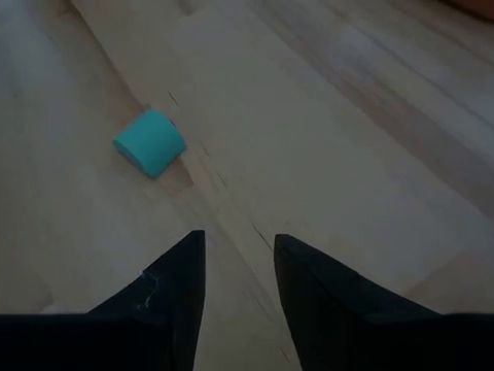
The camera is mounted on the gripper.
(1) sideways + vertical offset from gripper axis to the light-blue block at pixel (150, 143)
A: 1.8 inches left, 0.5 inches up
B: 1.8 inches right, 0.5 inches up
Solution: A
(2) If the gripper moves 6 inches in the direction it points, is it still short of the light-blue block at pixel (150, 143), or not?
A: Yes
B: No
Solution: B
